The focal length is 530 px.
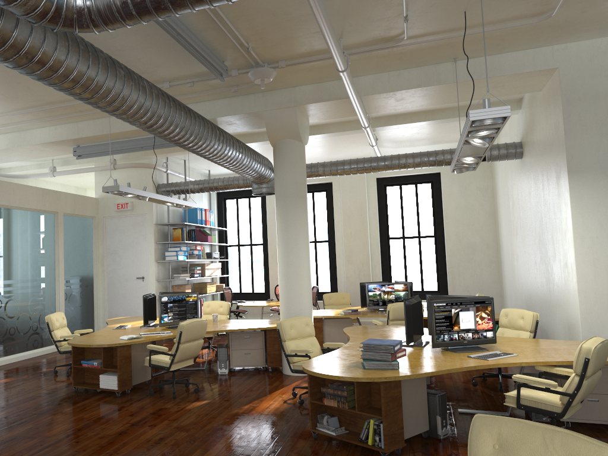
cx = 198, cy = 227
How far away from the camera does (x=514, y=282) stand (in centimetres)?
1096

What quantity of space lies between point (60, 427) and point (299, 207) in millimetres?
4725

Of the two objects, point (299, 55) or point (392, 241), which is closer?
point (299, 55)

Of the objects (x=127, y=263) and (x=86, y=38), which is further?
(x=127, y=263)

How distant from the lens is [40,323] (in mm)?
11057

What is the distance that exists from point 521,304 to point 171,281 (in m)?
7.62

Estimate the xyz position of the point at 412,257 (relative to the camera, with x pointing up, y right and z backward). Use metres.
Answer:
(-1.16, 8.46, -20.85)

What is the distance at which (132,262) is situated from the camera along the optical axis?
41.9ft

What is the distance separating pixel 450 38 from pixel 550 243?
11.6 feet

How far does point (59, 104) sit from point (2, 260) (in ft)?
11.3

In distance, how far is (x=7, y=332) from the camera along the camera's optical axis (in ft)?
33.3

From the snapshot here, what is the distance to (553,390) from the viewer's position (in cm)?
447

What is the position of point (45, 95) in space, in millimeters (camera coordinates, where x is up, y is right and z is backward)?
(2043, -2362, -8107)

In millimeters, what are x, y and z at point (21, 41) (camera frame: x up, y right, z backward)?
(1358, -1297, -3843)

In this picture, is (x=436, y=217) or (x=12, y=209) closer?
(x=12, y=209)

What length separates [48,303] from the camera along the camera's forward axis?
11.3m

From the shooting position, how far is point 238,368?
29.0ft

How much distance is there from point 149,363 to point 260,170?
419 cm

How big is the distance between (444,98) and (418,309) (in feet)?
11.6

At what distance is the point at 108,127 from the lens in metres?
9.37

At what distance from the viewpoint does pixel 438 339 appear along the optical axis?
18.5ft

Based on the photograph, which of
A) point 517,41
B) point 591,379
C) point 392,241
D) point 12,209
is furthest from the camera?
point 392,241

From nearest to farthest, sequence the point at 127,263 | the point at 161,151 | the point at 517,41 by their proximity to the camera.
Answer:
1. the point at 517,41
2. the point at 161,151
3. the point at 127,263
